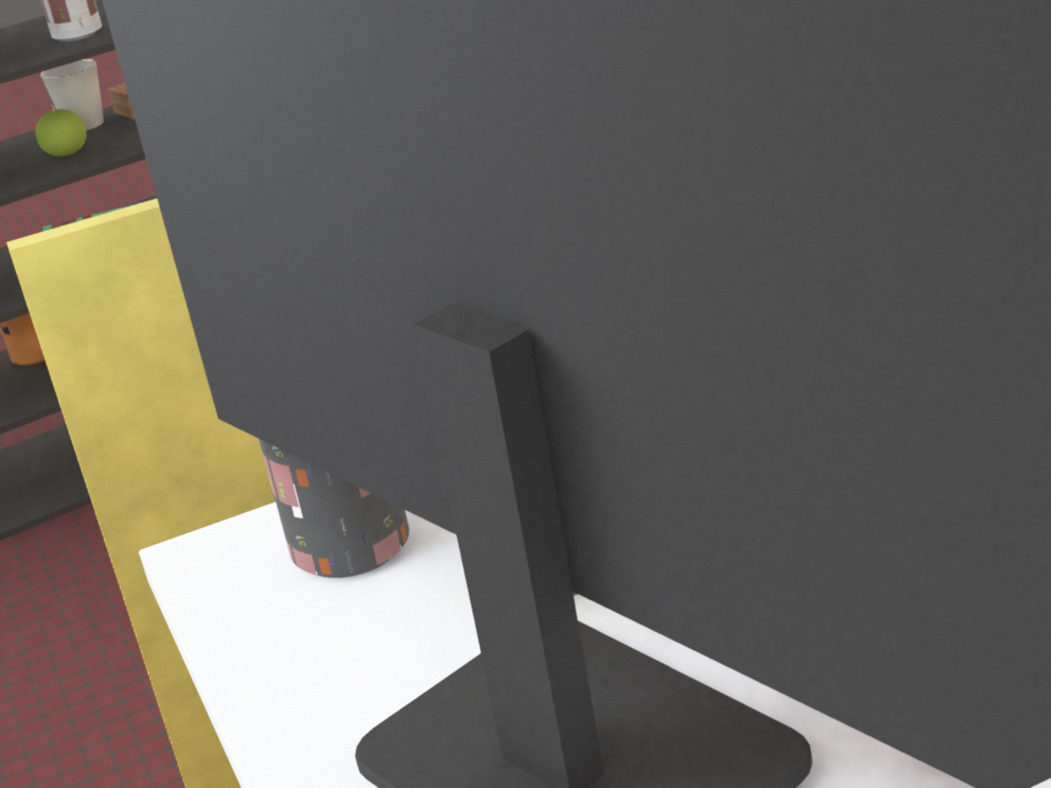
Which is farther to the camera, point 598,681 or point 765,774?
point 598,681

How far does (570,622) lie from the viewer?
0.842m

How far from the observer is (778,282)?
2.082ft

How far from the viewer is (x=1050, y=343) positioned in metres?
0.552

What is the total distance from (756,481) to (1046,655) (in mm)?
139

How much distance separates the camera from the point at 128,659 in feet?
7.506

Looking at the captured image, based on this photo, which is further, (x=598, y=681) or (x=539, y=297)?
(x=598, y=681)

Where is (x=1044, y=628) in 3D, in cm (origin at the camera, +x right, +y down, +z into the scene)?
(19.1, 8.6, 61.0)

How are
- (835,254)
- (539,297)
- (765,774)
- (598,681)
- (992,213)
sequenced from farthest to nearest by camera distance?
(598,681)
(765,774)
(539,297)
(835,254)
(992,213)

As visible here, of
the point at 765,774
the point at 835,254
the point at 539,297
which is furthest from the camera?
the point at 765,774

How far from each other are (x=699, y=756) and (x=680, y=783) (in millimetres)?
22

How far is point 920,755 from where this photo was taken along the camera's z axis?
2.279ft

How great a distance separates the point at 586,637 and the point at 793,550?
0.324 m

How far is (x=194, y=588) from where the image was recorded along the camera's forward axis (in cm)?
113.4

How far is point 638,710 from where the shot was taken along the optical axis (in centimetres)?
93.6

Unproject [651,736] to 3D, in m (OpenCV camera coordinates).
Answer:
(0.069, 0.189, 0.915)

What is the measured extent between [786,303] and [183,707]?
1044 mm

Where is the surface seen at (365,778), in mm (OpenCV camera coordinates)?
(-90, 216, 932)

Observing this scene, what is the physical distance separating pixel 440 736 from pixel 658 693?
0.126 meters

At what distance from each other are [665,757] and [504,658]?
0.357 ft

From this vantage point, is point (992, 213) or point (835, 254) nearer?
point (992, 213)

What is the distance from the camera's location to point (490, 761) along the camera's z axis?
0.917 metres

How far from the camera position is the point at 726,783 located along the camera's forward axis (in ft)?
2.867
